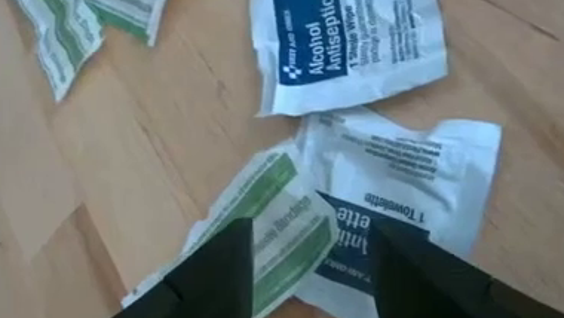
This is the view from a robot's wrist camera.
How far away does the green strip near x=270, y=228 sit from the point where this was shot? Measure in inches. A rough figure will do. Roughly 5in from the viewpoint.
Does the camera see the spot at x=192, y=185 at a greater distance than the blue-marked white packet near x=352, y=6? Yes
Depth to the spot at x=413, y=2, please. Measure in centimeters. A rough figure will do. It's roughly 12cm from the lens.
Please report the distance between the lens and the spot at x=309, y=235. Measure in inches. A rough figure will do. 5in from the camera.
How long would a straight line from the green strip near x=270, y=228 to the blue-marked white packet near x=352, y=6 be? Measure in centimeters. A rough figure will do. I get 6cm.
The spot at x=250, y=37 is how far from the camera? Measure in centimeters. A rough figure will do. Estimated at 14cm.
